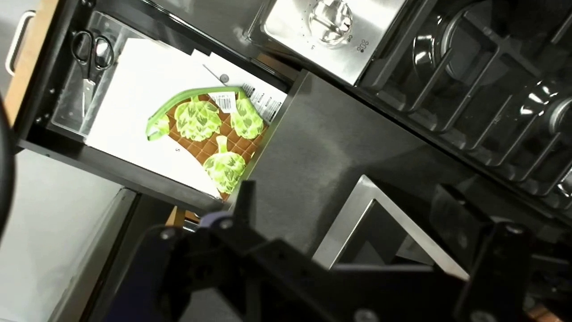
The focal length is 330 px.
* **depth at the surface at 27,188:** 1.201 metres
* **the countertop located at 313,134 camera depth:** 0.486 metres
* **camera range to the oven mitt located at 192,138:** 0.556 metres
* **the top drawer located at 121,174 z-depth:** 0.529 metres
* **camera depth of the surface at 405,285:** 0.091 metres
